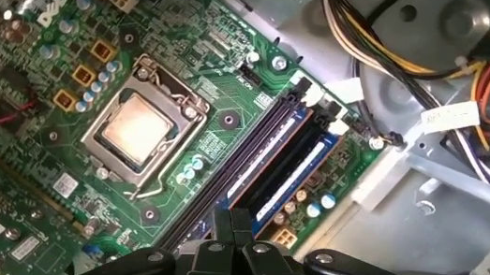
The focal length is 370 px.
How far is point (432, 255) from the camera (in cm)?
23.4
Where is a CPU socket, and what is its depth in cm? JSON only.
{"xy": [155, 115], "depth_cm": 21.4}
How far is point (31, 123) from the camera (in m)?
0.22
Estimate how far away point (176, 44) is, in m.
0.21
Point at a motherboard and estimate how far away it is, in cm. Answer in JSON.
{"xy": [123, 109], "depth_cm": 21.5}
